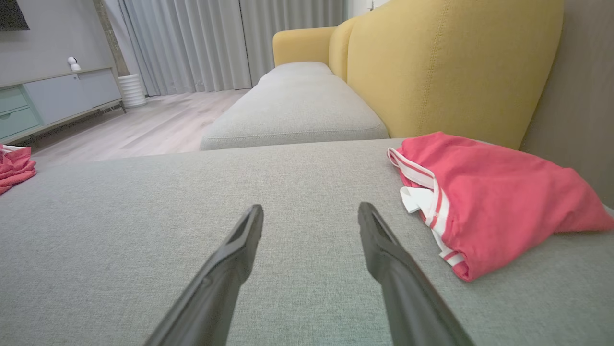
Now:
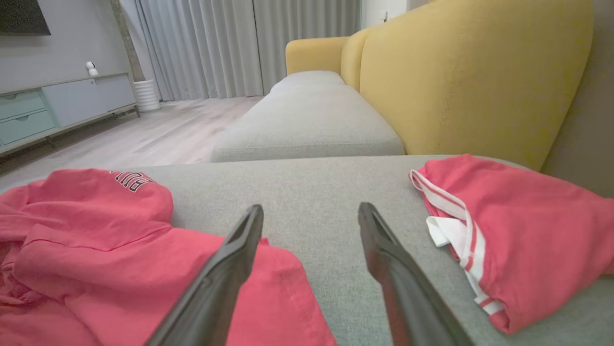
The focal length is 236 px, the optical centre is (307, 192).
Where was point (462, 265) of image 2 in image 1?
[428, 224]
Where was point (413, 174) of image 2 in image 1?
[391, 151]
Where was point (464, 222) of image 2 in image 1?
[432, 189]
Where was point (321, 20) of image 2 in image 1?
[308, 11]
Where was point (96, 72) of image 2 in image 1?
[78, 67]
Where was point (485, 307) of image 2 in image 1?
[449, 260]
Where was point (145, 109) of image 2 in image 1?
[131, 105]
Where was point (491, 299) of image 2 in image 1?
[454, 252]
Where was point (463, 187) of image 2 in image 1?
[434, 161]
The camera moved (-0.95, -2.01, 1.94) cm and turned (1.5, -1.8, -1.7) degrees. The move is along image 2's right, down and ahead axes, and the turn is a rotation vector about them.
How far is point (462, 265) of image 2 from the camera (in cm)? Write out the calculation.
In image 1: (428, 224)
Lens distortion: small
With the camera's turn undone = (428, 224) rotated by (-1.5, 1.8, 1.7) degrees = (437, 235)
Shift in y = 235 − 265 = -30 px
Pixels from centre = 235 − 192 = 43 px
Depth = (focal length × move down − pixels from centre × move ahead) / shift = (236 × (-2.01) − 43 × 1.94) / (-30) = (-474.36 − 83.42) / (-30) = -557.78 / (-30) = 18.6 cm
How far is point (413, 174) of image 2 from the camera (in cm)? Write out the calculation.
In image 1: (391, 151)
Lens distortion: small
With the camera's turn undone = (391, 151) rotated by (-1.5, 1.8, 1.7) degrees = (400, 160)
Shift in y = 160 − 174 = -14 px
Pixels from centre = 160 − 192 = -32 px
Depth = (focal length × move down − pixels from centre × move ahead) / shift = (236 × (-2.01) − (-32) × 1.94) / (-14) = (-474.36 − (-62.08)) / (-14) = -412.28 / (-14) = 29.4 cm
